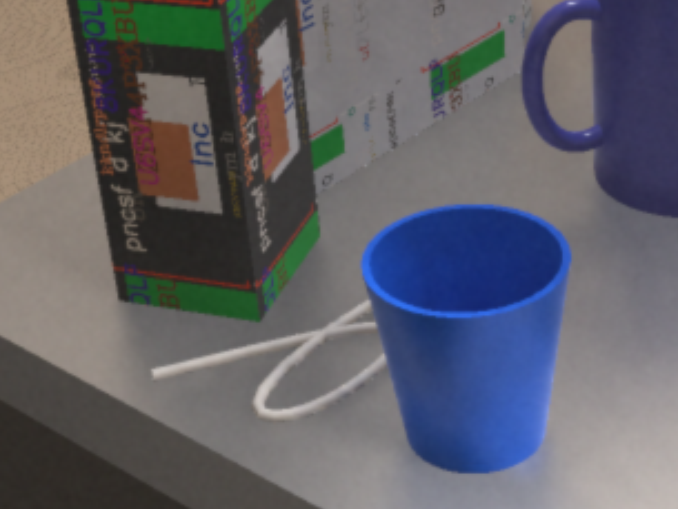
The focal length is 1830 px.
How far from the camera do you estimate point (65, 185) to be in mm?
916

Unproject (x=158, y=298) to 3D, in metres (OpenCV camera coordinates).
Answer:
(-0.080, 0.020, 0.812)

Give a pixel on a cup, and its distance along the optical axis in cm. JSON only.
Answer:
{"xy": [476, 358], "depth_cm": 66.1}

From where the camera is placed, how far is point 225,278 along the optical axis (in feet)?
2.597

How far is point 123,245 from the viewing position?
0.803 metres

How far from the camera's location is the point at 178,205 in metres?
0.779

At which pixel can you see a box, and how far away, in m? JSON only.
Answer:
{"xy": [190, 54], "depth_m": 0.735}

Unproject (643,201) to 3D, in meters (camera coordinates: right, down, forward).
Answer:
(0.140, -0.025, 0.845)

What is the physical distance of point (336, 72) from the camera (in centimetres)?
86.7

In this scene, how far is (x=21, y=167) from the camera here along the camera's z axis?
2.877 meters

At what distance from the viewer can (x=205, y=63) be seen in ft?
2.409

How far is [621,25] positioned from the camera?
0.807 metres
